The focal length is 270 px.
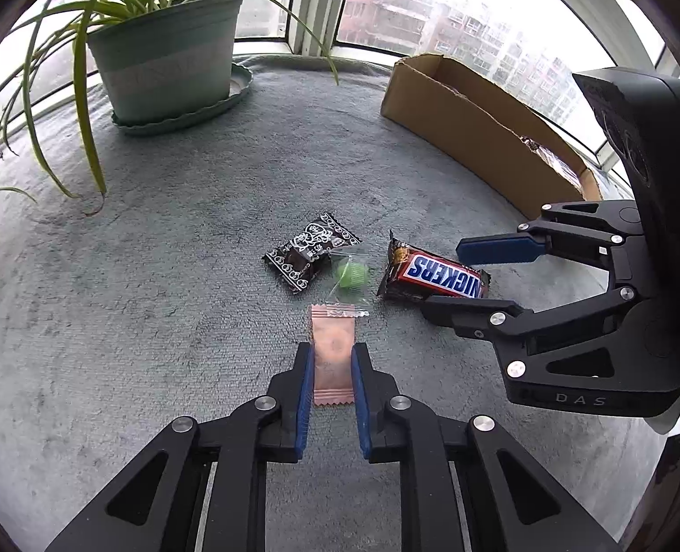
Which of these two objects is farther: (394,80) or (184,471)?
(394,80)

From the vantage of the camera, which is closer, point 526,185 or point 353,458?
point 353,458

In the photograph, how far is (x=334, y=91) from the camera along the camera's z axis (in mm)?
247

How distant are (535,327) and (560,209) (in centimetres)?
9.5

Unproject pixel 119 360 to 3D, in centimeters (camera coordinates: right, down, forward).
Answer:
(-11.1, 4.2, 10.0)

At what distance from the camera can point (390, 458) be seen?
2.54 inches

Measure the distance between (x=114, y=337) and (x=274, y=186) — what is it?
13.3cm

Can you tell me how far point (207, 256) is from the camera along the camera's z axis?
0.447 feet

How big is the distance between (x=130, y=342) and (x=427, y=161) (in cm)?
25.3

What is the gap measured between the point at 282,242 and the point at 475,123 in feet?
0.619

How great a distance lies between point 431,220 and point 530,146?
0.546 ft

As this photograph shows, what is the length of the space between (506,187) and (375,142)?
129mm

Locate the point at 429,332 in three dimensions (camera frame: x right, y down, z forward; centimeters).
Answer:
(5.0, 3.1, 14.3)

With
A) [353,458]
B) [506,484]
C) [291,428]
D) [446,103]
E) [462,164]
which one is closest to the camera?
[506,484]

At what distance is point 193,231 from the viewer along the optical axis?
141mm

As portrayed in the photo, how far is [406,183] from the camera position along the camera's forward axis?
195 millimetres

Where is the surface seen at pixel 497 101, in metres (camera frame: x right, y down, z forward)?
(0.214, -0.237, 0.268)

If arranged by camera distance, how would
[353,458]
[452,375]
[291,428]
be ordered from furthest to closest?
[452,375]
[353,458]
[291,428]

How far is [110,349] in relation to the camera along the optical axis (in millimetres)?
100

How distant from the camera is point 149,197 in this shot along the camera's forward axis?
0.475 ft

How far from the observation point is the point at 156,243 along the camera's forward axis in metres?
0.132

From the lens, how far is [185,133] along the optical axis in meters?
0.178

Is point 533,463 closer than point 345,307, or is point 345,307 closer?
point 533,463
